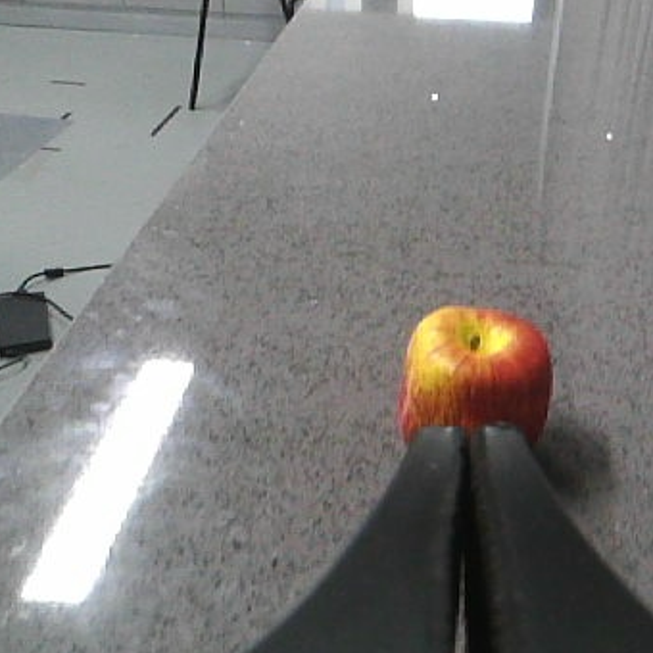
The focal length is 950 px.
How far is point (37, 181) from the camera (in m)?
2.678
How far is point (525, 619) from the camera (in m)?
0.078
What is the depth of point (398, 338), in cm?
53.3
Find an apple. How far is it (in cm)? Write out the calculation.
Location: (477, 369)
Opposite edges: (404, 374), (552, 376)
Size in the image = sqrt((552 - 404)^2 + (376 - 374)^2) = 148 px
Physical size: about 6.4 cm
Distance = focal length * physical size / size in the image = 950 * 6.4 / 148 = 41.1 cm
